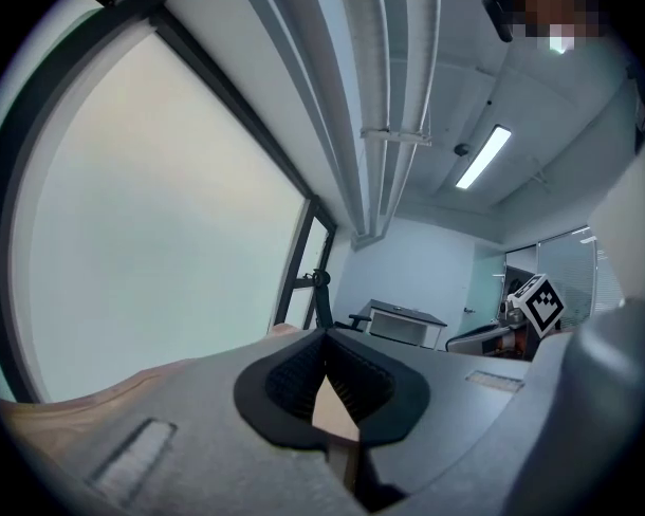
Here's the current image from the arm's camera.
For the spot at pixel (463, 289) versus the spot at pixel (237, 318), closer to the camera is the spot at pixel (237, 318).
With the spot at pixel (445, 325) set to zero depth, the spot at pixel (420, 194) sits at 1.1 metres.
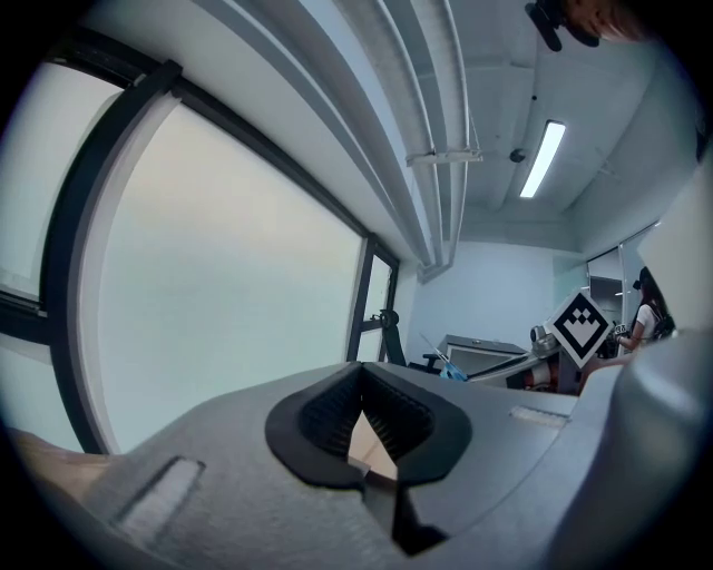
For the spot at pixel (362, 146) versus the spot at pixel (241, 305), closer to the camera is the spot at pixel (241, 305).
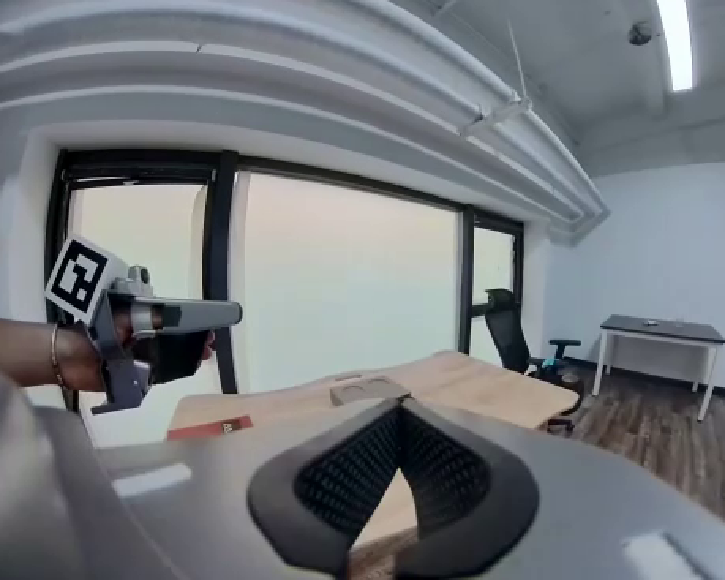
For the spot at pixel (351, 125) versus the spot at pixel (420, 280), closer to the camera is the spot at pixel (351, 125).
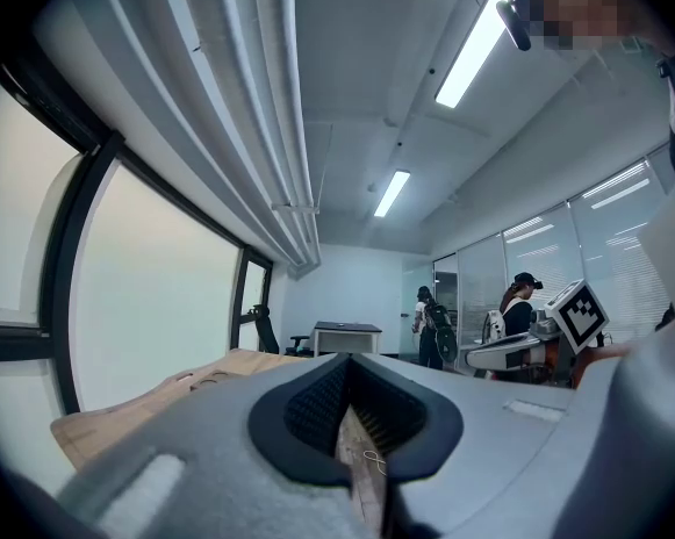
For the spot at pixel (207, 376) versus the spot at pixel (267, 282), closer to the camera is the spot at pixel (207, 376).
